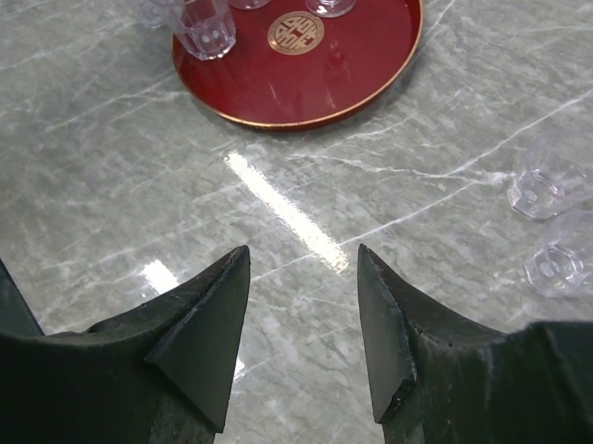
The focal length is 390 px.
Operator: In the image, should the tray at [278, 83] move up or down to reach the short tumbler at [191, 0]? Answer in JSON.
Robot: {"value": "up"}
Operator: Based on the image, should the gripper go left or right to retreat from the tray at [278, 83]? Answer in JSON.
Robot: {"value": "right"}
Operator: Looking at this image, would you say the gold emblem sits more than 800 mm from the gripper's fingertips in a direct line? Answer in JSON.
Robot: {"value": false}
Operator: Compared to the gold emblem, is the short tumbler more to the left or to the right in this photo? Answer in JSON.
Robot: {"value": "left"}
